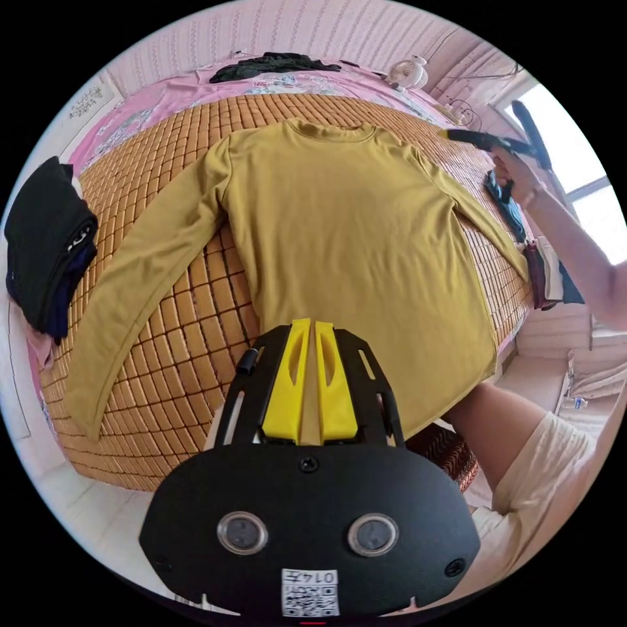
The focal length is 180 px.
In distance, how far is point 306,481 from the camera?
0.134ft

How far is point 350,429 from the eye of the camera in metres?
0.06

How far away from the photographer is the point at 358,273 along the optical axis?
268mm

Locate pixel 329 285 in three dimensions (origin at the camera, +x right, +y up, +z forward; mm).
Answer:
(19, 48, 259)

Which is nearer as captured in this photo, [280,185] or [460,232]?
[280,185]

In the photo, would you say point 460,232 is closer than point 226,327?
No

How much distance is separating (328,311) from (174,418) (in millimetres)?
284

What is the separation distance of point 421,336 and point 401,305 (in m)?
0.07

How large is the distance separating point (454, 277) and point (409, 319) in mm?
164

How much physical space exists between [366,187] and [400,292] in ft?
0.70

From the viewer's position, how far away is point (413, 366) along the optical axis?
0.28 metres

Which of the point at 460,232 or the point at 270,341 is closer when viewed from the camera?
the point at 270,341

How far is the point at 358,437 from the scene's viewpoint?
6.1cm

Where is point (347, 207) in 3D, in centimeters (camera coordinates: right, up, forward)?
(5.3, 18.6, 27.2)

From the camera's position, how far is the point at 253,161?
249mm

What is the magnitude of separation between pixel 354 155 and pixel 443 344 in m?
0.43

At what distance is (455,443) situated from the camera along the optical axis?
0.35 metres

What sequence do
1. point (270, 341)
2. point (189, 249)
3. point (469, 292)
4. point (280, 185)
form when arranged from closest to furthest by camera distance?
1. point (270, 341)
2. point (189, 249)
3. point (280, 185)
4. point (469, 292)

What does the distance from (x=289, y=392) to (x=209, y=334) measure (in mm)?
198

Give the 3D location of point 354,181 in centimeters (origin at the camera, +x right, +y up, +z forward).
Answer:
(7.3, 26.1, 28.7)

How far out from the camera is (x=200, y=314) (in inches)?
8.67

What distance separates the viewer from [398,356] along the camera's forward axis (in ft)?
0.89

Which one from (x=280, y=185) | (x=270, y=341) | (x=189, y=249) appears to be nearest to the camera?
(x=270, y=341)
